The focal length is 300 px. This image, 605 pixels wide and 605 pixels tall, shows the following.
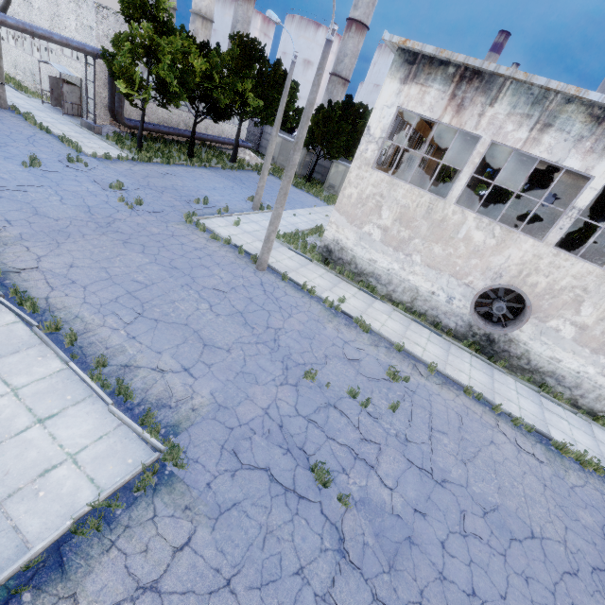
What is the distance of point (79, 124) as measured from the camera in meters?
23.8

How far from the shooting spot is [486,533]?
698cm

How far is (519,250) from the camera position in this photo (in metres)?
12.5

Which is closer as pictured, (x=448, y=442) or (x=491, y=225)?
(x=448, y=442)

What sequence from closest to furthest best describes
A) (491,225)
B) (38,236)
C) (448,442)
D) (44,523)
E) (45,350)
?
(44,523) < (45,350) < (448,442) < (38,236) < (491,225)

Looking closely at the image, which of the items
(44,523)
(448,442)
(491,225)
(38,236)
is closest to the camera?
(44,523)

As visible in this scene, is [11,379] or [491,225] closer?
[11,379]

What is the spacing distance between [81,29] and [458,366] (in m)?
33.7

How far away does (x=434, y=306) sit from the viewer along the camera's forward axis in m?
14.9

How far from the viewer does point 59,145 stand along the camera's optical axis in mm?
18453

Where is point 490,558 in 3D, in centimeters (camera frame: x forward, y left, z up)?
(654, -406, -553)

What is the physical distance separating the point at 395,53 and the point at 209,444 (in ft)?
51.8

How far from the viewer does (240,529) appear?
545cm

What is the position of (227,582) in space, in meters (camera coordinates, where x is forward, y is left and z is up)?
(4.81, 1.20, -4.46)

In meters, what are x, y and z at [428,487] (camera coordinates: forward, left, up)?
(7.48, -3.12, -4.57)

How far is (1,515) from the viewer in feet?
15.0

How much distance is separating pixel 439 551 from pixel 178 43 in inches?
1091

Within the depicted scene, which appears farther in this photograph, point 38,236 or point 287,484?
point 38,236

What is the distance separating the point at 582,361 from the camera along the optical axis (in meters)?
12.6

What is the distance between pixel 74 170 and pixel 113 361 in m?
14.2

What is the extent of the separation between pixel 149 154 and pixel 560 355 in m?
27.4

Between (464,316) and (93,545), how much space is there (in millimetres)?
14899

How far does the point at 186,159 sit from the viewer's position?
25.5 metres
